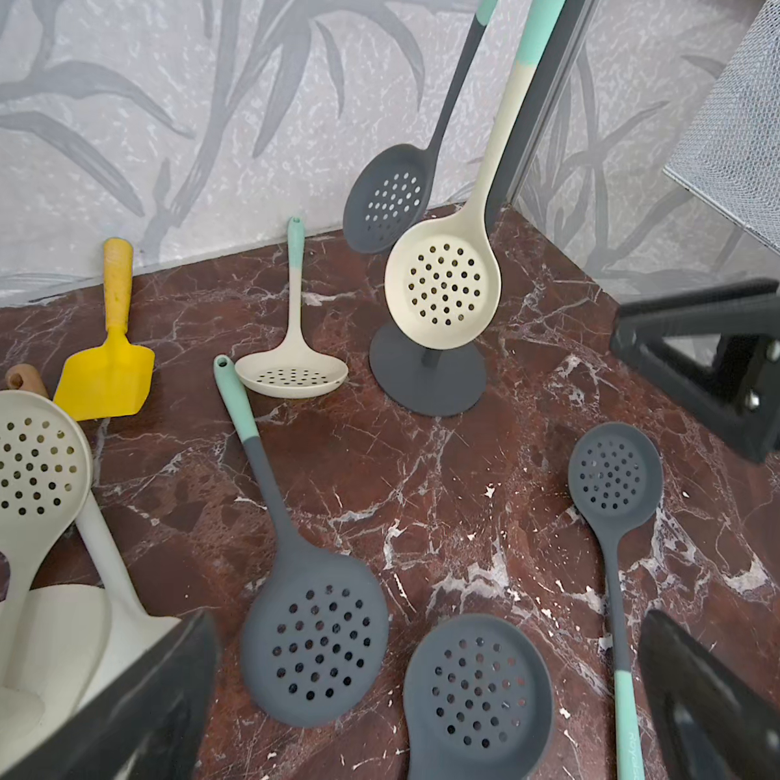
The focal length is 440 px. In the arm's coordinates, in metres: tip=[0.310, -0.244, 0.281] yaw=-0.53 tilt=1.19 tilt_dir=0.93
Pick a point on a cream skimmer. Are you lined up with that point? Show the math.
Cream skimmer: at (13, 463)
Going straight down, the gripper lands at: (325, 740)
Offset right in the picture ≈ -0.245 m
Offset up in the picture ≈ 0.144 m
Picture right, in the arm's axes = (cos(yaw), sin(yaw)) = (cos(-0.53), sin(-0.53)) = (0.863, -0.506)
Picture up, in the arm's axes = (-sin(yaw), cos(yaw)) = (0.506, 0.863)
Move = offset right · picture right + offset up · picture up = -0.245 · (0.863, -0.506) + 0.144 · (0.506, 0.863) = (-0.139, 0.248) m
Goal = tip + move = (0.310, -0.244) + (-0.139, 0.248) = (0.171, 0.004) m
Length of the move = √((-0.139)² + 0.248²) = 0.284 m
Lined up (within 0.02 m)? 0.284 ≥ 0.02, so no
